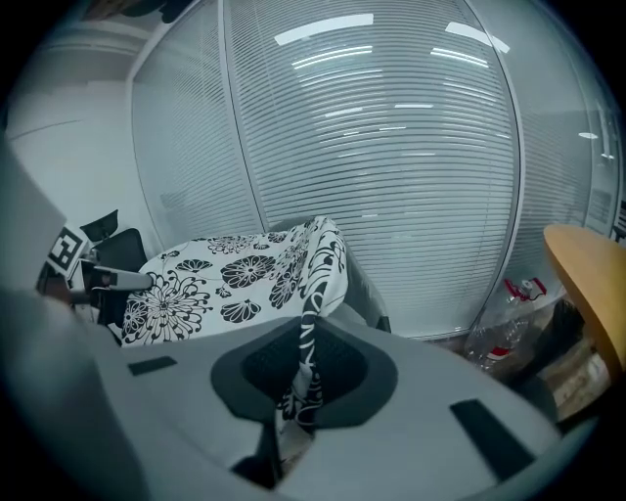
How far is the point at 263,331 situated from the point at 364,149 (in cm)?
52.6

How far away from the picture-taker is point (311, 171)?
0.480 metres

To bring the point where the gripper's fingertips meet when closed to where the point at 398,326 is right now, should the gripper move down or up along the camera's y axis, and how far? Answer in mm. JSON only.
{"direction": "down", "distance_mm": 356}

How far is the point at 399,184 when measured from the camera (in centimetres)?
41.9

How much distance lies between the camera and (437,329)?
0.561 meters

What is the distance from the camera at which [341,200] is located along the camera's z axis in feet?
1.621

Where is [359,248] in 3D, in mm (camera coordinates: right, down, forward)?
(175, -5, 551)

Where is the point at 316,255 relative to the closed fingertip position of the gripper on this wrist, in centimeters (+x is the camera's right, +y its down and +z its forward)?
(0.9, -4.8, 1.7)

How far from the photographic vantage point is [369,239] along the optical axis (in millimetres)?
527

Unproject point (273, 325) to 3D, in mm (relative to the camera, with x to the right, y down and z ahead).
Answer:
(-26, 48, 86)

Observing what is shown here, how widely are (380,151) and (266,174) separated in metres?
0.414

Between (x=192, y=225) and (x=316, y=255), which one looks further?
(x=192, y=225)

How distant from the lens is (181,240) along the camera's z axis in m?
0.830

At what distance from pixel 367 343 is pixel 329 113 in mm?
584

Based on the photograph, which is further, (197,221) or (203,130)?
(197,221)

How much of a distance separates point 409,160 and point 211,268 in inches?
23.36

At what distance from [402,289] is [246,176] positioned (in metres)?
0.816

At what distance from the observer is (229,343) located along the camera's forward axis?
0.061m

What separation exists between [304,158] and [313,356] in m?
0.544

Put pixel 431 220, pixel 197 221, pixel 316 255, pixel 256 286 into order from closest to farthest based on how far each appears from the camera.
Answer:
pixel 316 255 < pixel 256 286 < pixel 431 220 < pixel 197 221

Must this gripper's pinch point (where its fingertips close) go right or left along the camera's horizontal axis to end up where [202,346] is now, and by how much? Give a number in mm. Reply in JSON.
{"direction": "left", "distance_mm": 46}

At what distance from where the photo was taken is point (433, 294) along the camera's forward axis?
1.802 feet

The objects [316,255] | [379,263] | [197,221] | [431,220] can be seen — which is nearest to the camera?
[316,255]

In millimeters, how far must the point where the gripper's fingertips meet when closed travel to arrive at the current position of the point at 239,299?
131

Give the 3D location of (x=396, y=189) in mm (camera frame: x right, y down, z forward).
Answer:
(271, -197, 428)

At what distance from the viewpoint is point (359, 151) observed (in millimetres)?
411
